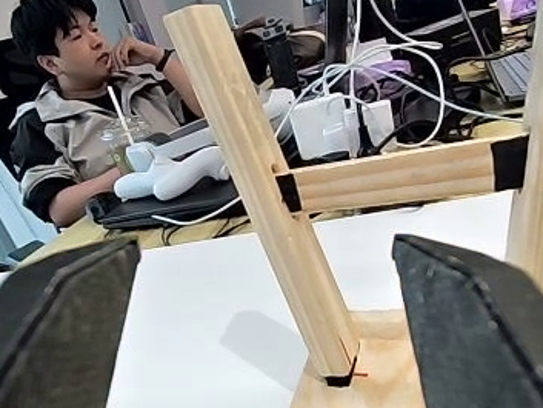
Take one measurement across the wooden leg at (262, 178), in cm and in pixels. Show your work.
Real span: about 20.6 cm
Endpoints: (189, 8), (347, 374)
Span in pixels = sqrt((347 - 189)^2 + (374 - 8)^2) = 399 px
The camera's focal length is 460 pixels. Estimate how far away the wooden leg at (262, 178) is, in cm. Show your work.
Depth = focal length * real span / span in pixels = 460 * 20.6 / 399 = 23.7 cm
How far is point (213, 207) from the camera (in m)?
0.63
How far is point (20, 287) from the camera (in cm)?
7.2
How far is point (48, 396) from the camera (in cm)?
6.6
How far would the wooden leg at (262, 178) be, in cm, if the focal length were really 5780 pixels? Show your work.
Depth = focal length * real span / span in pixels = 5780 * 20.6 / 399 = 298.4 cm
